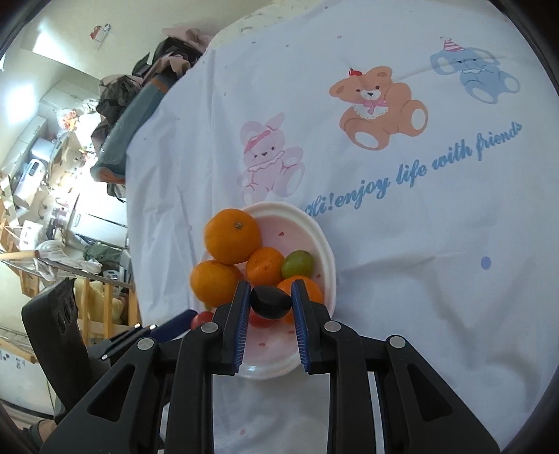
1. Between the spot at (140, 309) and the spot at (339, 403), which is further from where the shot was taken?
A) the spot at (140, 309)
B) the spot at (339, 403)
A
2. How far from the spot at (339, 403) is the spot at (118, 136)?
A) 38 centimeters
B) 22 centimeters
C) 65 centimeters
C
3. Can you tell how far the spot at (376, 305) is from the camera?
A) 16 centimeters
B) 8 centimeters
A
4. Distance of the spot at (140, 309) relative to the spot at (151, 190)?
A) 44 centimeters
B) 26 centimeters
C) 74 centimeters
B
5. How far does the spot at (376, 305) sit from the spot at (221, 229)?
A) 17 centimeters
B) 9 centimeters
A
6. Work out how much farther the spot at (118, 136) lies from the camera than the spot at (221, 229) does.
A) 20 centimeters
B) 31 centimeters
A
7. Determine whether the spot at (151, 190) is located at a distance greater than 20 centimeters from the camera.
A) Yes
B) No
A
8. In this picture, how far from the camera is the spot at (326, 222)?
A) 21 centimeters
B) 100 centimeters
C) 218 centimeters
D) 46 centimeters
A
